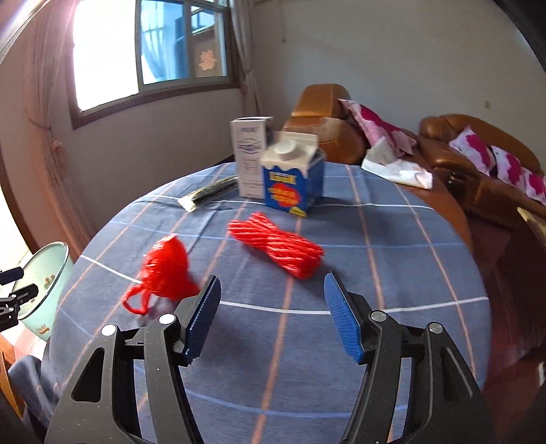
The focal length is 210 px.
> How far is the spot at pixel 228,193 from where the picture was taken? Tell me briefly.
The camera sees the spot at pixel 228,193 at a depth of 36.6 cm.
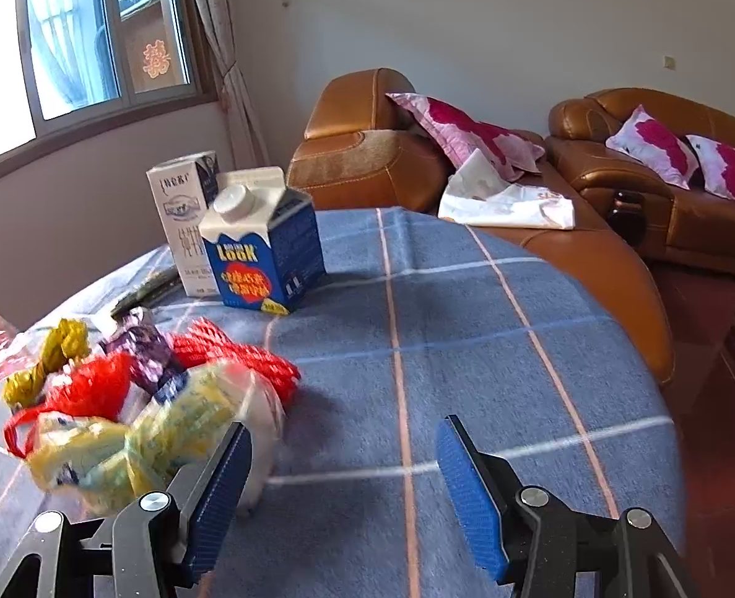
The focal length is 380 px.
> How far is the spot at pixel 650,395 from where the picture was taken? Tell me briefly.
The camera sees the spot at pixel 650,395 at a depth of 16.8 cm.
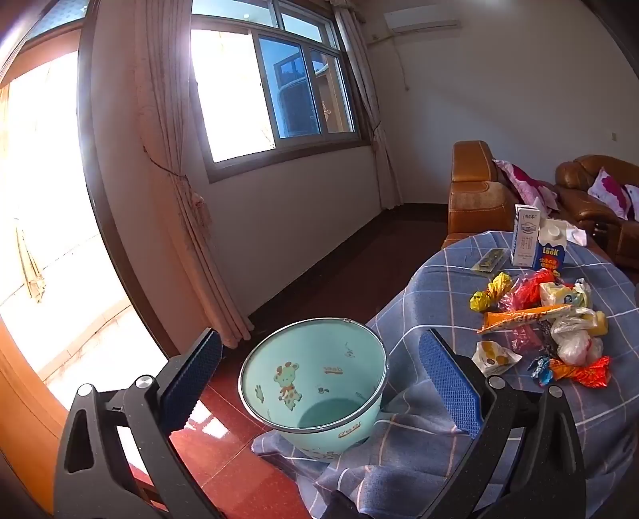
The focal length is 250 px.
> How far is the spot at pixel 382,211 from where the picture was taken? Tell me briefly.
The camera sees the spot at pixel 382,211 at a depth of 263.3 cm.
